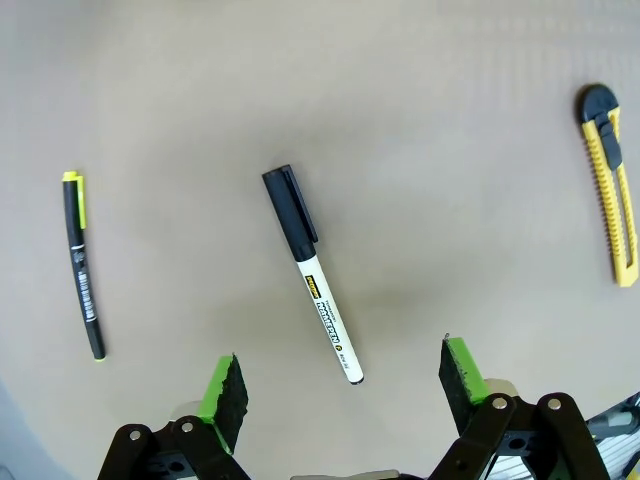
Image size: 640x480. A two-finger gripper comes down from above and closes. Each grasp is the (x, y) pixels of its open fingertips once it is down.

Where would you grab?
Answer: [[67, 269], [100, 272]]

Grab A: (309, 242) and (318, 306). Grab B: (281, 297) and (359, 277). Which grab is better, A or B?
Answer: B

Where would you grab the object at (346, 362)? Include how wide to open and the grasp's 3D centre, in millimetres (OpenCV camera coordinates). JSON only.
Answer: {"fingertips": [[292, 295], [347, 277]], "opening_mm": 33, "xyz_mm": [0, 24, 203]}

